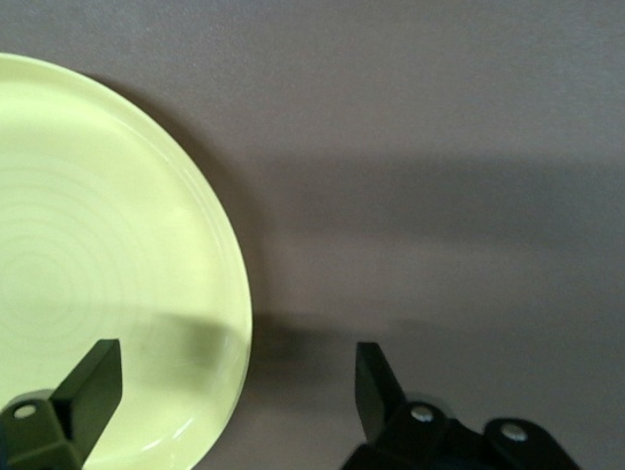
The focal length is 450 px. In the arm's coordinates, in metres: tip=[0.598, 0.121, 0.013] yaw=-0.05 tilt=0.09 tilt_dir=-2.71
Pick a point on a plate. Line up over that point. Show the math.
Plate: at (40, 263)
Spot straight below the gripper: (243, 357)
Gap right in the image ≈ -0.079 m
Gap up in the image ≈ 0.032 m
Image right, in the arm's axes = (cos(yaw), sin(yaw)) = (cos(-0.05), sin(-0.05)) = (0.999, -0.050)
Image up, in the arm's axes = (-sin(yaw), cos(yaw)) = (0.050, 0.999)
Move = gap right × image right + gap up × image up = -0.079 × (0.999, -0.050) + 0.032 × (0.050, 0.999) = (-0.077, 0.036) m
Goal = tip + move = (0.598, 0.121) + (-0.077, 0.036) = (0.521, 0.157) m
Length of the move = √((-0.077)² + 0.036²) = 0.085 m
Lined up to begin with (within 0.02 m)? 0.085 ≥ 0.02, so no
